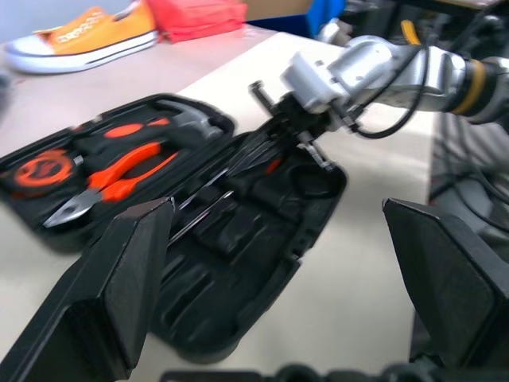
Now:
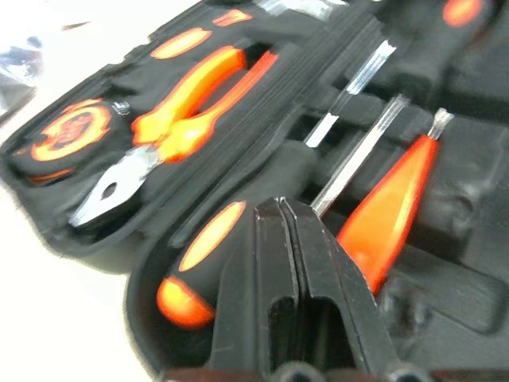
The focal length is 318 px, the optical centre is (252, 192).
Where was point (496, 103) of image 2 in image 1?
[266, 204]
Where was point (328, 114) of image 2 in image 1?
[194, 193]
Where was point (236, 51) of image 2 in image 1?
[156, 145]
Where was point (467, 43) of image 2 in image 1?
[265, 173]
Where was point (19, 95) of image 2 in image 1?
out of view
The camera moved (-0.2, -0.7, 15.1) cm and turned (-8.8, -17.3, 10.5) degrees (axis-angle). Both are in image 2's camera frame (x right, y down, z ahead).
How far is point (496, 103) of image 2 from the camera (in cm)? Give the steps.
In image 1: (266, 204)
Lens distortion: too large to triangulate
Estimated depth ≈ 12.9 cm
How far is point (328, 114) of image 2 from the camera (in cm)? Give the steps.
In image 1: (194, 193)
Lens distortion: small
Corrected for the turn = (194, 193) rotated by (8.8, 17.3, -10.5) degrees = (287, 146)
Parallax in x = 287 − 328 = -41 px
Pixels from centre = 287 − 252 = 35 px
Depth = (focal length × move right − pixels from centre × move ahead) ÷ parallax = (318 × (-0.2) − 35 × 15.1) ÷ (-41) = (-63.6 − 528.5) ÷ (-41) = -592.1 ÷ (-41) = 14.4 cm
